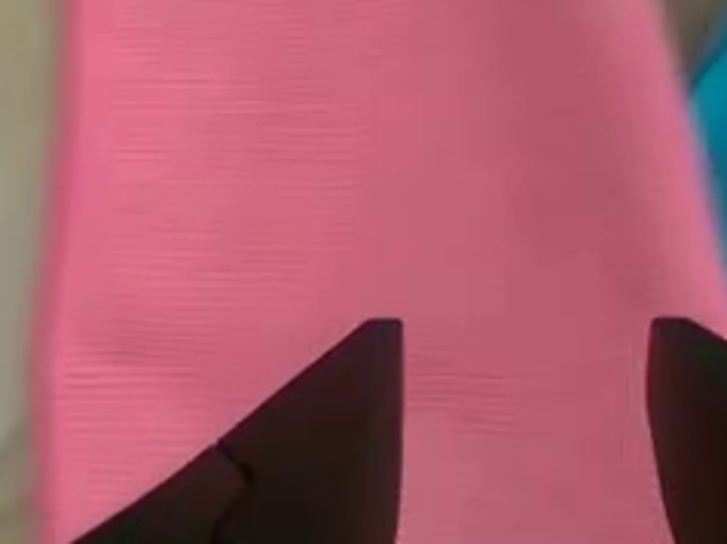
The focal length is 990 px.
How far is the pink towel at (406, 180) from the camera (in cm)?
21.0
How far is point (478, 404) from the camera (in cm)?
19.7
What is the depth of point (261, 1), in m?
0.228
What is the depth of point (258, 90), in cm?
22.1
